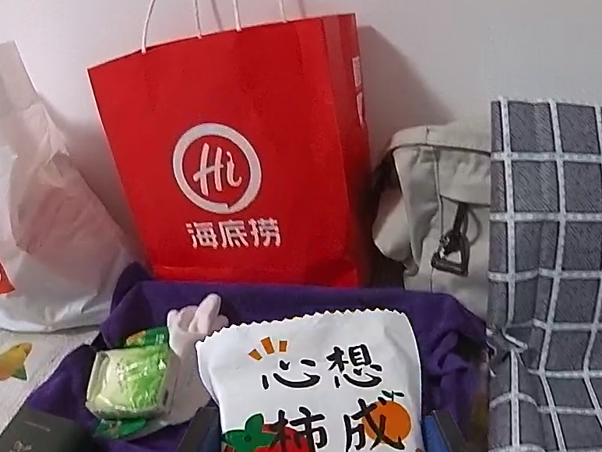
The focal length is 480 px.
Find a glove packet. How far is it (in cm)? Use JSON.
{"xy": [314, 430], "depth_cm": 11.0}
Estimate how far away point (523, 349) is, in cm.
34.0
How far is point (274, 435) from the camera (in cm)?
10.9
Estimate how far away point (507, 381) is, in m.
0.326
